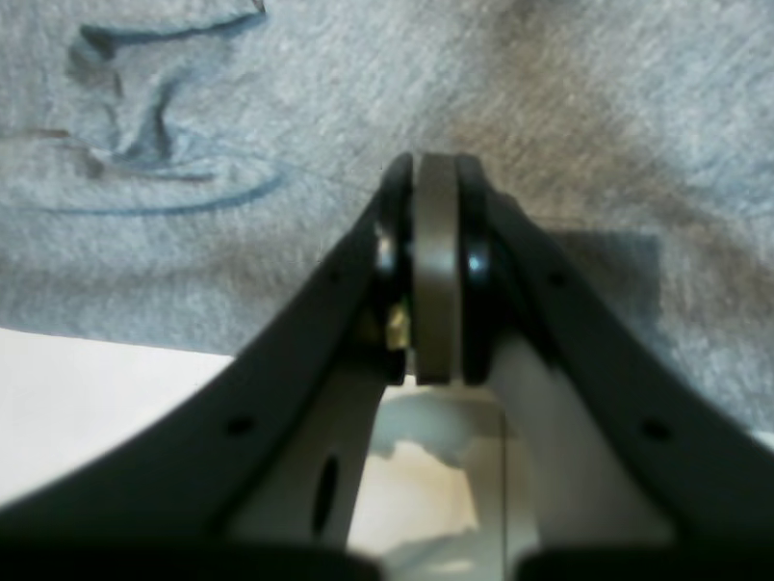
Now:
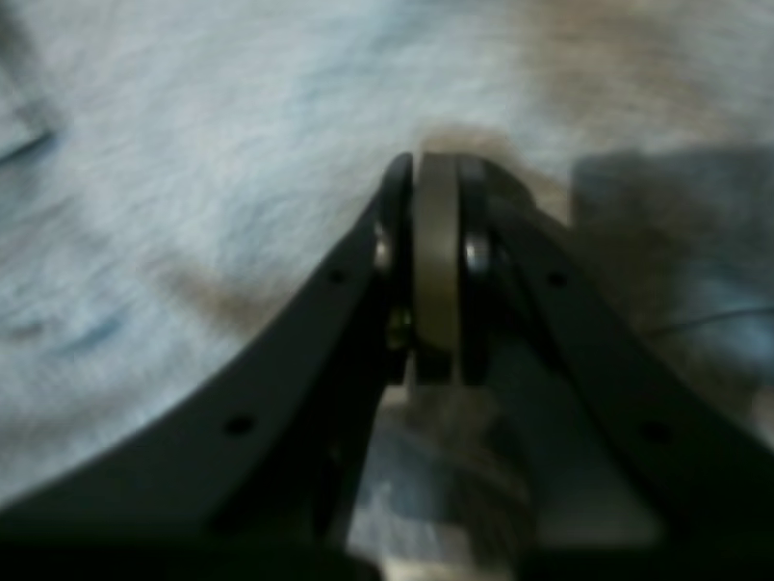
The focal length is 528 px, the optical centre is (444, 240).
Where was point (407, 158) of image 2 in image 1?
on the gripper
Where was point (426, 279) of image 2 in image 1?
moved
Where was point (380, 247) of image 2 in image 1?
on the gripper
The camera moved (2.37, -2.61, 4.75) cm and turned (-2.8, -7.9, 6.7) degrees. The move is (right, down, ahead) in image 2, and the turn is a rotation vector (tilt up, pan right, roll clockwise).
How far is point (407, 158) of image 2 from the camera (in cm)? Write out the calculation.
Same point in image 1: it moves with the camera, so can't triangulate
Depth by eye ~ 11.2 cm
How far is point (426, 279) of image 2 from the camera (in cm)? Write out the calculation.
Same point in image 1: it moved, so can't triangulate
Depth by eye ~ 8.6 cm
